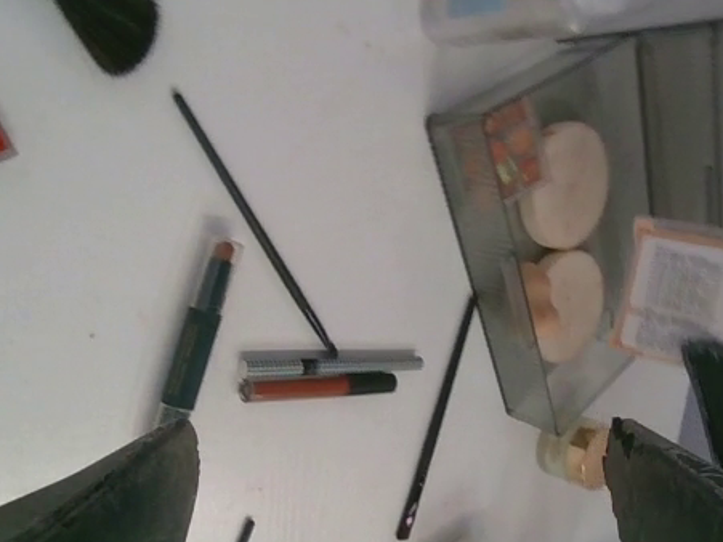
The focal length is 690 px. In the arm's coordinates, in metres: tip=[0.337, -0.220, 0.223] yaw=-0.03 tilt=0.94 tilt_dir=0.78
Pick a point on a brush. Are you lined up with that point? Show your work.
Brush: pixel (108, 7)
Where the gripper would land if lowered vertically: (66, 304)
Gap right in the picture ≈ 0.023 m
Gap up in the picture ≈ 0.119 m
Picture right, in the arm's axes = (cos(yaw), sin(yaw)) = (cos(-0.03), sin(-0.03)) = (1.000, -0.030)
Picture up, in the arm's axes = (-sin(yaw), cos(yaw)) = (0.030, 1.000)
Move = gap right × picture right + gap up × picture up = 0.023 × (1.000, -0.030) + 0.119 × (0.030, 1.000) = (0.027, 0.118) m
Target = tip + move = (0.337, -0.220) + (0.027, 0.118) = (0.364, -0.102) m
Distance to move = √(0.027² + 0.118²) = 0.121 m
Lined up (within 0.02 m)? 0.121 ≥ 0.02, so no
